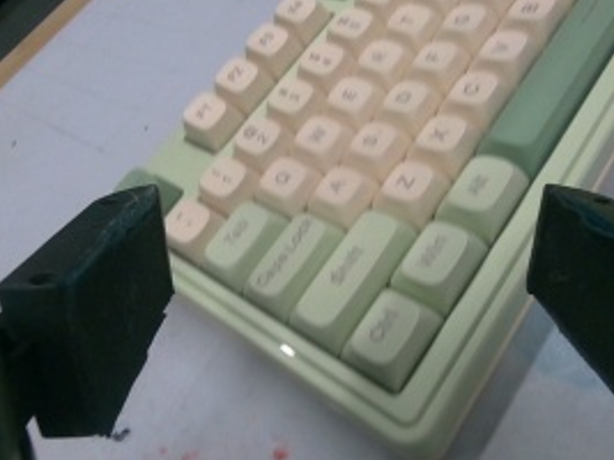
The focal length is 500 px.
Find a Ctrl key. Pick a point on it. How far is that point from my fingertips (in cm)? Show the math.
Where the fingertips would meet: pixel (346, 227), depth ≈ 10.8 cm
Ctrl key: pixel (396, 330), depth ≈ 12.2 cm
Ahead = object depth - fingertip depth = 12.2 - 10.8 = 1.4 cm
Right of the fingertips ≈ 1.3 cm
Down from the fingertips ≈ 2.4 cm
Straight-line distance = sqrt(ahead^2 + right^2 + down^2) = sqrt(1.4^2 + 1.3^2 + 2.4^2) = 3.1 cm
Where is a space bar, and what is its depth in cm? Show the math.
Location: (523, 139)
Edge pixels: (547, 48), (595, 80)
Apparent size = sqrt((595 - 547)^2 + (80 - 48)^2) = 58 px
Actual size ≈ 1.7 cm
Distance from the camera = focal length * actual size / apparent size = 500 * 1.7 / 58 = 14.7 cm
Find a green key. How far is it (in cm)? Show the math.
Location: (350, 281)
Edge pixels: (310, 339), (393, 220)
Apparent size = sqrt((393 - 310)^2 + (339 - 220)^2) = 145 px
Actual size ≈ 3.9 cm
Distance from the camera = focal length * actual size / apparent size = 500 * 3.9 / 145 = 13.4 cm
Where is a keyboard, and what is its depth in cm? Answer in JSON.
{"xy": [424, 93], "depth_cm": 15.8}
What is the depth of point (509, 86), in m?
0.15
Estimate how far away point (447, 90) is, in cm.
16.0
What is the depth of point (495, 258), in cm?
13.0
